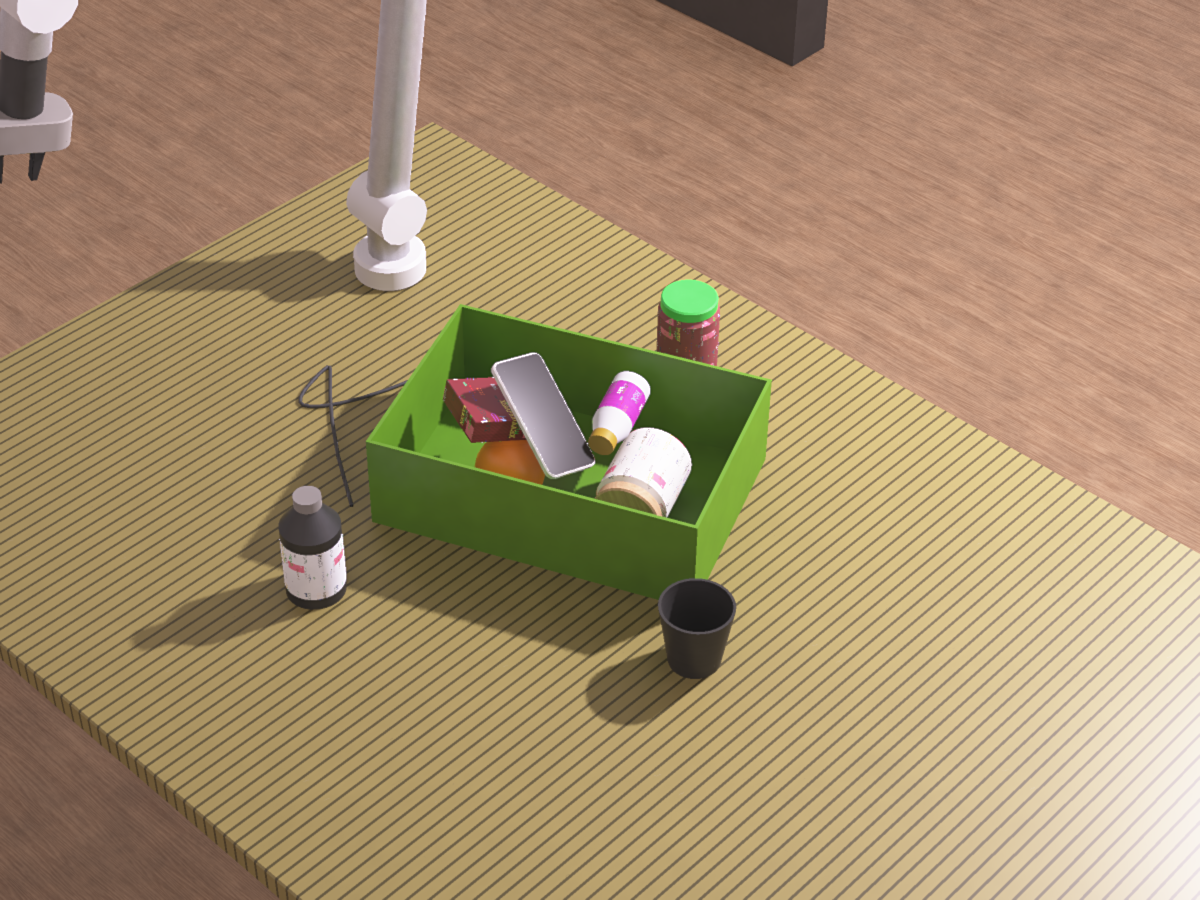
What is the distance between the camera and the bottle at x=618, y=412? approximately 8.3 feet
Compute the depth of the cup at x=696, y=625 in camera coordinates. approximately 7.8 feet
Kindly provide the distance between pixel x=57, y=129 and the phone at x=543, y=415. approximately 2.0 feet
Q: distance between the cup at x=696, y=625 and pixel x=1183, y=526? approximately 5.5 feet
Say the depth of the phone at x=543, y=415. approximately 8.2 feet
